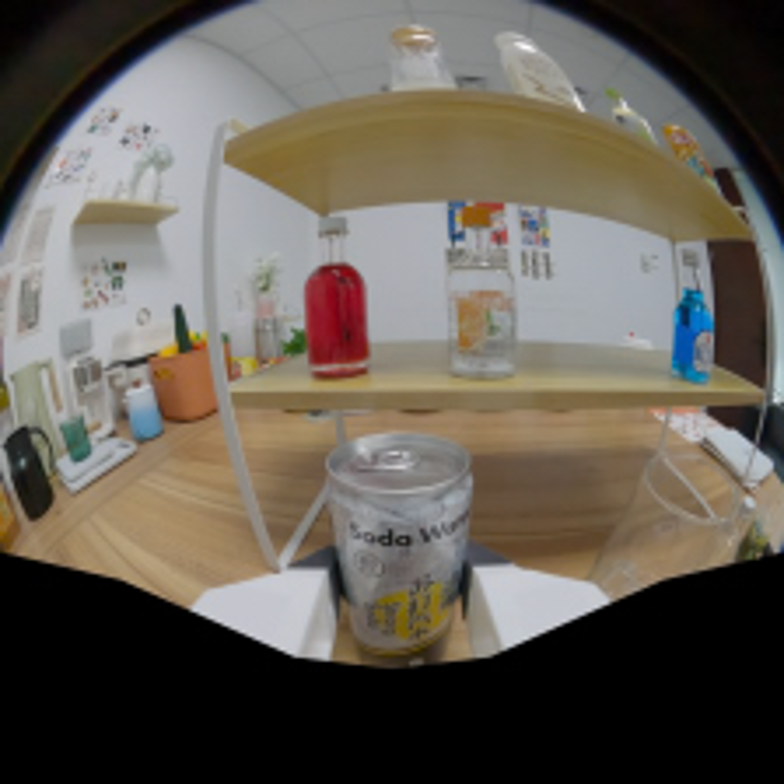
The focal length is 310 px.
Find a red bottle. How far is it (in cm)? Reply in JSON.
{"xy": [337, 313], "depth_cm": 16.6}
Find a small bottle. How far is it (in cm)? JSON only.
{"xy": [481, 285], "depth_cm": 14.4}
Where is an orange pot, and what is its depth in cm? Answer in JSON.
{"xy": [183, 386], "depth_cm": 53.5}
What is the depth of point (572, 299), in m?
1.702
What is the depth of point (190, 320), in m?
0.940
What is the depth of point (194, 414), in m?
0.565
